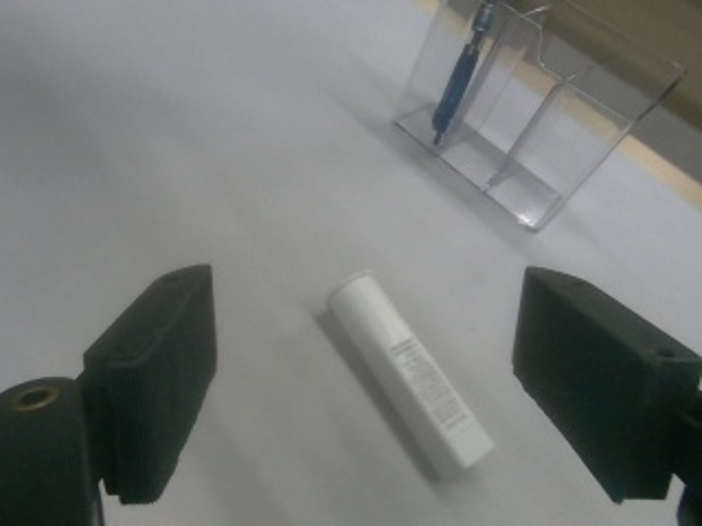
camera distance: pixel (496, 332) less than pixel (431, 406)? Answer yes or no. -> No.
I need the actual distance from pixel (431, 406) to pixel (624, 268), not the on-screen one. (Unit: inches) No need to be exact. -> 8 inches.
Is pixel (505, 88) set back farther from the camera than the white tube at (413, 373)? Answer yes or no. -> Yes.
